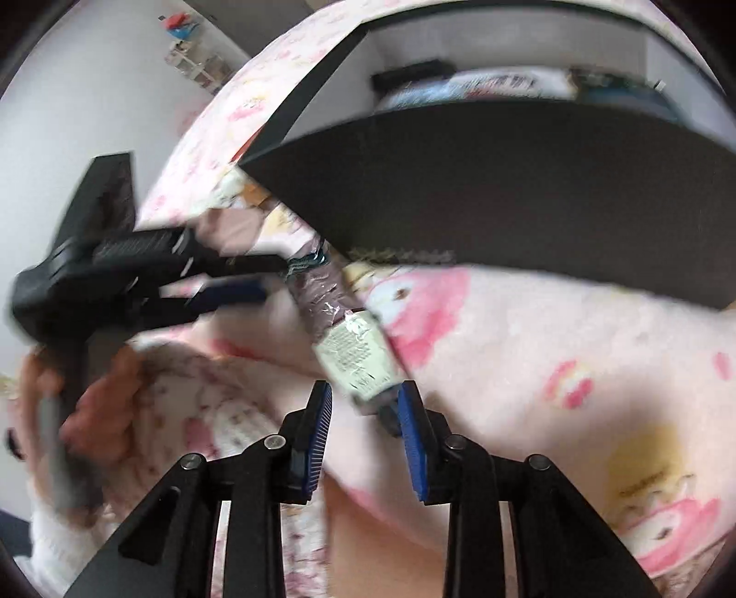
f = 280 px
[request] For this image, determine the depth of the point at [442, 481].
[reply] Around 0.066 metres.
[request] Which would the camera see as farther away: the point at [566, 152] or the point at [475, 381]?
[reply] The point at [475, 381].
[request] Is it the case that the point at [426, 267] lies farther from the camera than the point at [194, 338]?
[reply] No.
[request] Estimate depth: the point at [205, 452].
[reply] Around 0.131 metres.
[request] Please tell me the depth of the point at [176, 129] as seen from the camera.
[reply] Around 1.490 metres.
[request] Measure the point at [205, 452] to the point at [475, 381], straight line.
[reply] Around 0.152 metres.
